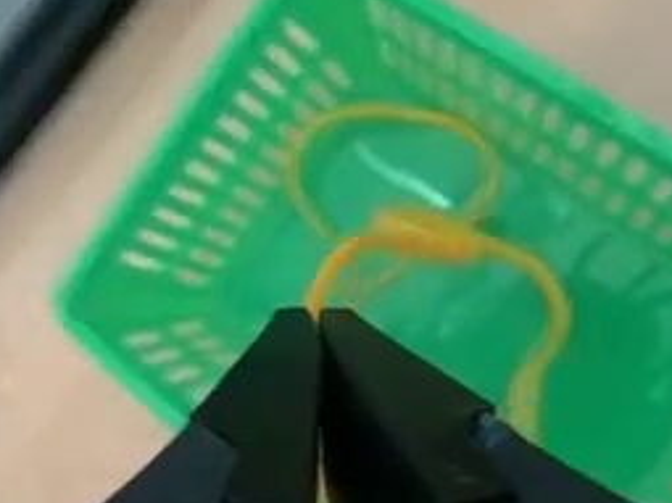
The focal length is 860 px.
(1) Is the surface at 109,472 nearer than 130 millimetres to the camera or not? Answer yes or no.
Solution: No.
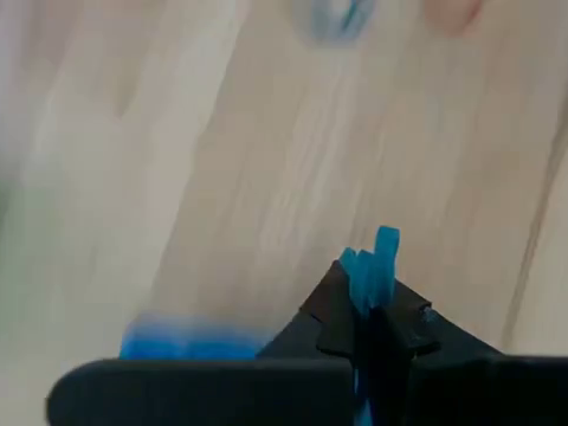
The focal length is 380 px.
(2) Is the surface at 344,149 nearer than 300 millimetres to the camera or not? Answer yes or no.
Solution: Yes.
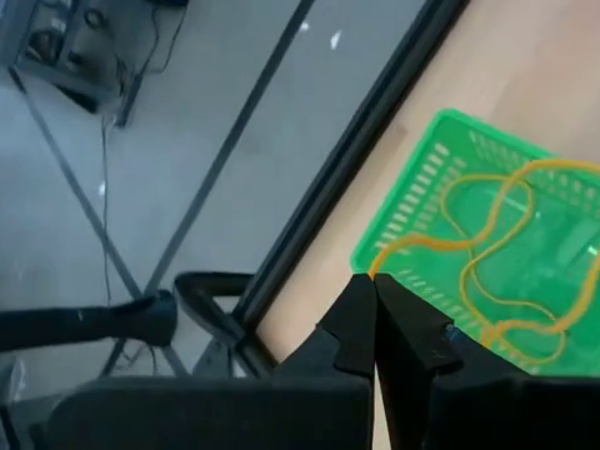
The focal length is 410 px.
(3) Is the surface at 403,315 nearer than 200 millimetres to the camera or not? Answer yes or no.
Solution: Yes.
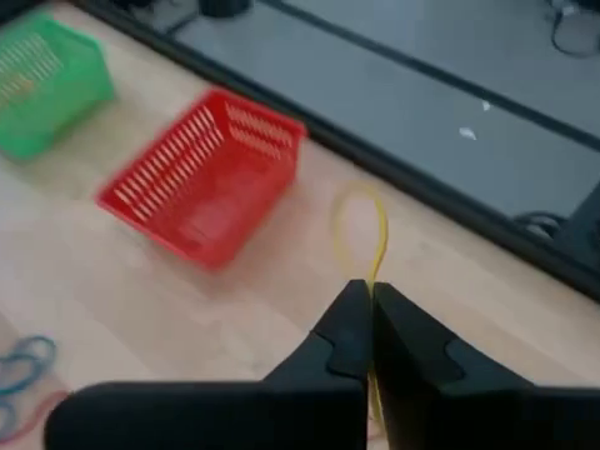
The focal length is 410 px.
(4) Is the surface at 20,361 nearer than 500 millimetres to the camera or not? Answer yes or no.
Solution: Yes.
